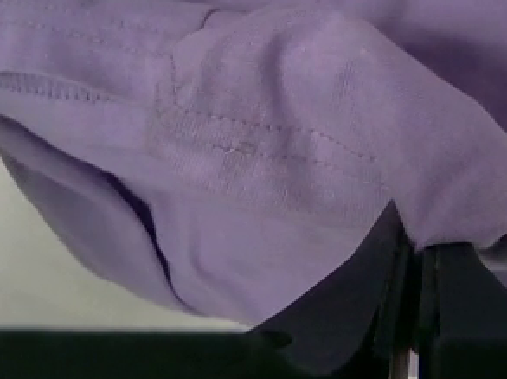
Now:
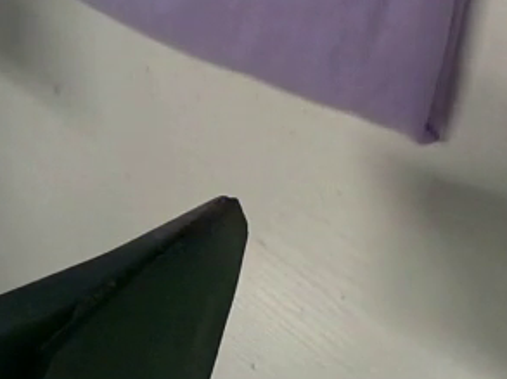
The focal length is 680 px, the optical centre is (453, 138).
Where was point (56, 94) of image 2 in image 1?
hidden
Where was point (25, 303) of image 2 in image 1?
on the gripper
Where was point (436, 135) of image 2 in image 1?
out of view
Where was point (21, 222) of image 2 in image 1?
out of view
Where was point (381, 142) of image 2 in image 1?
hidden
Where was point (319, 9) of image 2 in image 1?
hidden
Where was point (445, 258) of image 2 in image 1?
out of view
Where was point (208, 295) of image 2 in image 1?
on the gripper
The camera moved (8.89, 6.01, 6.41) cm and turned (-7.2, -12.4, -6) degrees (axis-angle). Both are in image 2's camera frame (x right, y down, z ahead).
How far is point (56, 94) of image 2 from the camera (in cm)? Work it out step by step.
Same point in image 1: hidden, so can't triangulate
Estimated depth ≈ 29.1 cm
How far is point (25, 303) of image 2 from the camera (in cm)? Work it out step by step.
Same point in image 1: it moves with the camera, so can't triangulate
Estimated depth ≈ 8.6 cm
